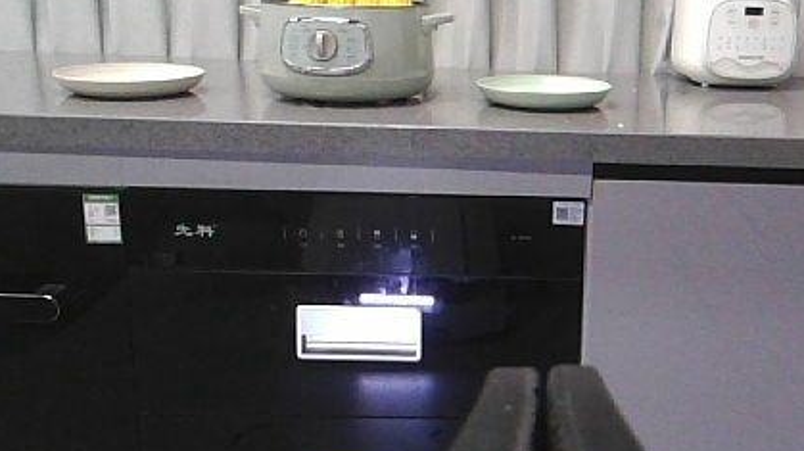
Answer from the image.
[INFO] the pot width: 0.13 m
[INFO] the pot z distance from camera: 1.25 m
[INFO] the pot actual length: 0.23 m
